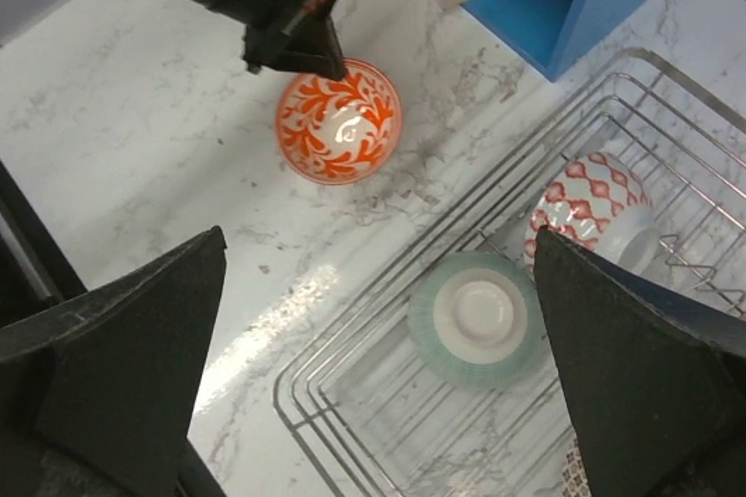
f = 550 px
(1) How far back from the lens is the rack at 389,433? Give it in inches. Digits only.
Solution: 18.0
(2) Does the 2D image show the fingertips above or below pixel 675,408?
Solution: above
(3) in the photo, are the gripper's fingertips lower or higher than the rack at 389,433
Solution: higher
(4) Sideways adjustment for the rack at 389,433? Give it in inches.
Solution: right 0.2
